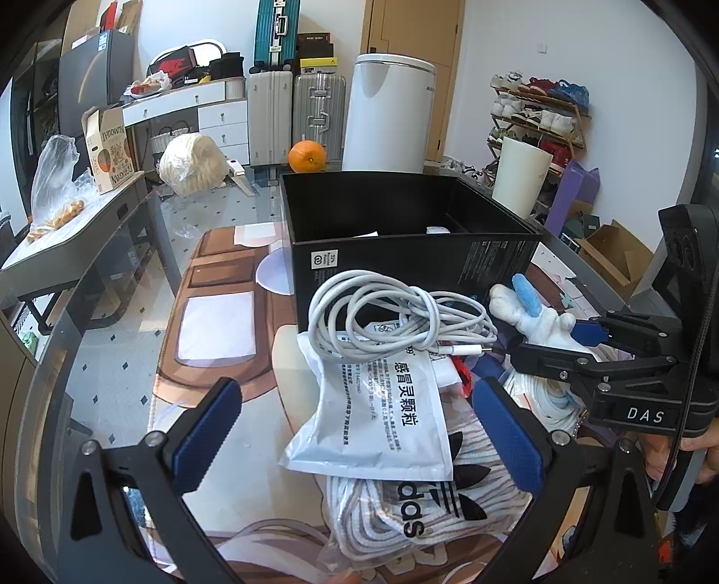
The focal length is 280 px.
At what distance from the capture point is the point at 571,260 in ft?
1.063

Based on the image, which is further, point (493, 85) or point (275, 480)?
point (493, 85)

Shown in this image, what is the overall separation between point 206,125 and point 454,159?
84.45 inches

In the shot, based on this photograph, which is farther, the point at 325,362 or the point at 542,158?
the point at 542,158

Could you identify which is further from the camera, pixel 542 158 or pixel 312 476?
pixel 542 158

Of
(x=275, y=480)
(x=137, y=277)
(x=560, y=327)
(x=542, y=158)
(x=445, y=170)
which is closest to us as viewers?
(x=275, y=480)

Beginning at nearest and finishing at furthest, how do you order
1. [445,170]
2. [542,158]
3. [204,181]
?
[542,158], [204,181], [445,170]

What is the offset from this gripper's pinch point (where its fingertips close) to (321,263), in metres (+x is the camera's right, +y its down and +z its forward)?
(-0.018, -0.052, 0.002)

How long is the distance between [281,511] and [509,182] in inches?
18.10

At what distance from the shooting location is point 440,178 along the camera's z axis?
0.804 ft

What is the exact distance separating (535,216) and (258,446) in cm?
184.1

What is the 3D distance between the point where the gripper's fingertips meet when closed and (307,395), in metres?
0.037

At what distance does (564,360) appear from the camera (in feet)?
0.383

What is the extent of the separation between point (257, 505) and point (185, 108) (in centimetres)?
206.8

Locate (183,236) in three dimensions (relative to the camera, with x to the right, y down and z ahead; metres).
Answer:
(-0.203, -0.073, 0.269)

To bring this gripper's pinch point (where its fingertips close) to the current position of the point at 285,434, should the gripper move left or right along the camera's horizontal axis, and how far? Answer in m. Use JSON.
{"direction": "left", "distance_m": 0.037}

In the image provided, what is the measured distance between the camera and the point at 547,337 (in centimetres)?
14.5

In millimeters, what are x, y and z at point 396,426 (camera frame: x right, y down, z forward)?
(16, 55, 109)

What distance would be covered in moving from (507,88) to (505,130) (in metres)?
0.322

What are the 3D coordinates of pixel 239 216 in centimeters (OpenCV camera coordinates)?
(-14.7, -10.2, 30.8)

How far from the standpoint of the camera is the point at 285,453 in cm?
9.1

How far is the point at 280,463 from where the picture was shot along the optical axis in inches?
4.51

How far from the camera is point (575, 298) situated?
0.244m

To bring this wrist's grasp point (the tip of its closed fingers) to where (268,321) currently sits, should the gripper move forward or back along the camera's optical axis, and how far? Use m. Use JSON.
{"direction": "forward", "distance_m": 0.054}

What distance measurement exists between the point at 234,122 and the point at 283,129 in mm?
346

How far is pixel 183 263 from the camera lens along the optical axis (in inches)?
9.04

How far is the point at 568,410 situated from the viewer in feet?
0.406
